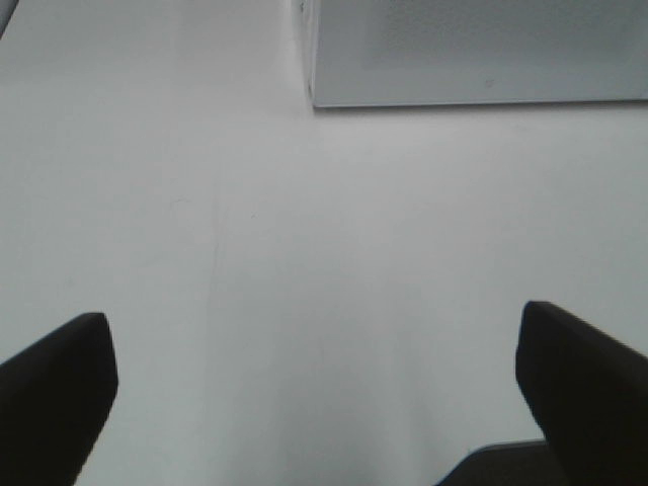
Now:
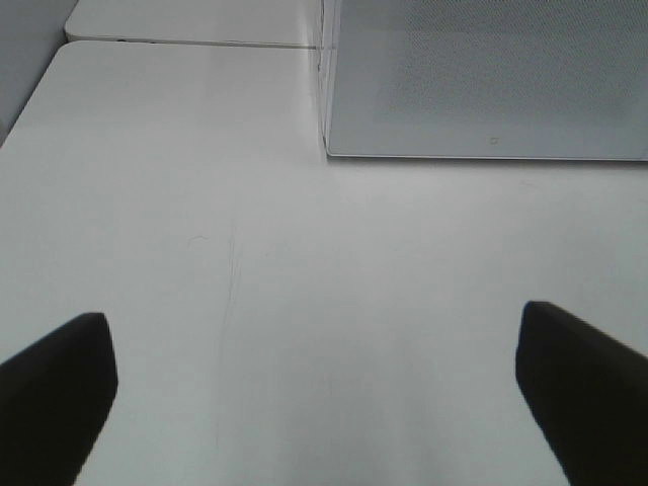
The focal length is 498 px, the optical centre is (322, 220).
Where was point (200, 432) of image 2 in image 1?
[196, 399]
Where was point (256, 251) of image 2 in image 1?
[244, 211]
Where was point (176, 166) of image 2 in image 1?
[154, 123]
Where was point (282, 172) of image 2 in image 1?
[267, 126]
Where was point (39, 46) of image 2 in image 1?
out of view
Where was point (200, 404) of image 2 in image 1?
[194, 371]
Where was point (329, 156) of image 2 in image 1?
[316, 107]
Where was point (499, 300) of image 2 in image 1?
[496, 250]
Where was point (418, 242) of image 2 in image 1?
[411, 194]
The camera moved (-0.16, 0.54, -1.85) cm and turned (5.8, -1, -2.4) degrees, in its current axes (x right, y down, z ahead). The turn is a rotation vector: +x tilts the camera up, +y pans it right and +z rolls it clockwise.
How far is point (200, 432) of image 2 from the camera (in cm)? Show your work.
In image 1: (196, 399)
Lens distortion: small
Corrected for the turn = (196, 399) rotated by (-5.8, 1, 2.4) degrees = (191, 452)
Disparity in y = 452 − 432 = 20 px
Pixels from centre = 452 − 220 = 232 px
Depth = (focal length × move down − pixels from centre × move ahead) ÷ disparity = (498 × 0.54 − 232 × (-1.85)) ÷ 20 = (268.92 − (-429.2)) ÷ 20 = 698.12 ÷ 20 = 34.9 cm
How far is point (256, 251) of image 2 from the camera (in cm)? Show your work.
In image 1: (244, 211)
Lens distortion: small
Corrected for the turn = (244, 211) rotated by (-5.8, 1, 2.4) degrees = (252, 258)
Disparity in y = 258 − 251 = 7 px, too small to triangulate
Depth ≈ 45.2 cm
